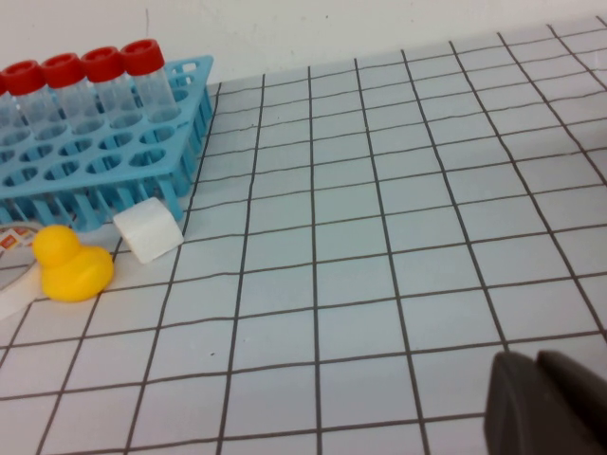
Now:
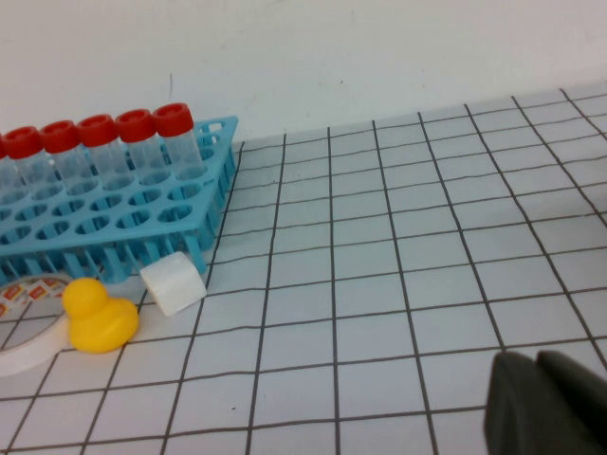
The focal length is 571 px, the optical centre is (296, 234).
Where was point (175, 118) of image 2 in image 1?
[144, 56]
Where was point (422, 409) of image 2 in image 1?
[402, 350]
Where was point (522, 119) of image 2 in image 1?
[508, 57]
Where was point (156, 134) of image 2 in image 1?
[125, 73]
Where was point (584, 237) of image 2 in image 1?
[569, 176]
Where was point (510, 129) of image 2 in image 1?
[496, 67]
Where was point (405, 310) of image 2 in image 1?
[386, 253]
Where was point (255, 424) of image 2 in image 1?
[234, 368]
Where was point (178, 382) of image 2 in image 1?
[156, 329]
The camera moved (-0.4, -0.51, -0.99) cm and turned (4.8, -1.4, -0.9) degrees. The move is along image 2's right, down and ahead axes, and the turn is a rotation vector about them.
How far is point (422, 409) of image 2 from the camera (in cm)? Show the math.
Match in image 1: (402, 350)
Lens distortion: small
Without the rotation = (402, 350) rotated by (-4.8, 1.4, 0.9) degrees = (417, 403)
Disparity in y = 403 - 409 = -6 px, too small to triangulate
Depth by eye: about 26.5 cm
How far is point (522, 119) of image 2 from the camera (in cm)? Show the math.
Match in image 1: (508, 57)
Lens distortion: small
Without the rotation = (508, 57) rotated by (-4.8, 1.4, 0.9) degrees = (522, 110)
Disparity in y = 110 - 119 = -9 px, too small to triangulate
Depth by eye: about 47.3 cm
